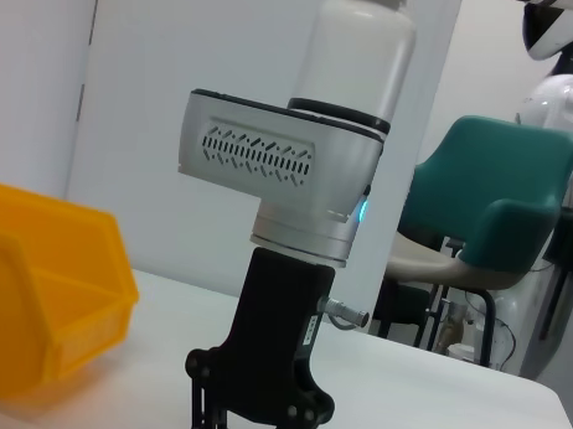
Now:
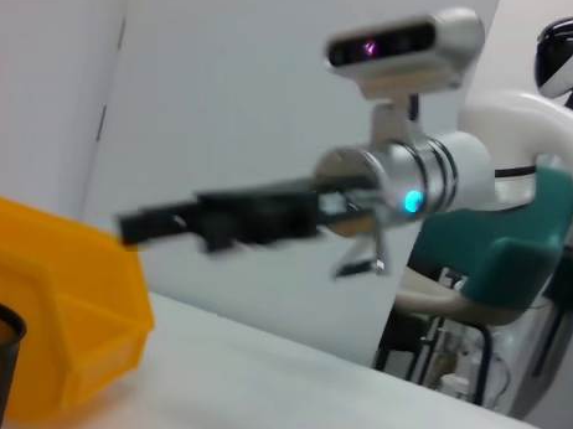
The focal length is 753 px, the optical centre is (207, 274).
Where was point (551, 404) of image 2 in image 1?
[557, 366]
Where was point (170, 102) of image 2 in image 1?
[149, 76]
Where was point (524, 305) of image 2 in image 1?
[524, 268]
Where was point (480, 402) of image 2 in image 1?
[487, 365]
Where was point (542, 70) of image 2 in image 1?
[530, 31]
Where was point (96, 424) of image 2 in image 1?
[83, 399]
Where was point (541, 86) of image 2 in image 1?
[530, 48]
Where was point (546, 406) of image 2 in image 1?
[553, 367]
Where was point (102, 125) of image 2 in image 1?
[81, 105]
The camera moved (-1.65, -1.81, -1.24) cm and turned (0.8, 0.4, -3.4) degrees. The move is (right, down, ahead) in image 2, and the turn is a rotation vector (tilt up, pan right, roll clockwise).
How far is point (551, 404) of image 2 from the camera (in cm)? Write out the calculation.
Match in image 1: (557, 366)
Lens distortion: small
Corrected for the turn = (557, 366) rotated by (-0.8, -0.4, 3.4) degrees = (545, 397)
Disparity in y = 397 - 404 = -7 px, too small to triangulate
Estimated depth ≈ 200.7 cm
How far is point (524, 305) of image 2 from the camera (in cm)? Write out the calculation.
Match in image 1: (524, 268)
Lens distortion: small
Corrected for the turn = (524, 268) rotated by (-0.8, -0.4, 3.4) degrees = (517, 297)
Disparity in y = 297 - 305 = -8 px, too small to triangulate
Estimated depth ≈ 149.8 cm
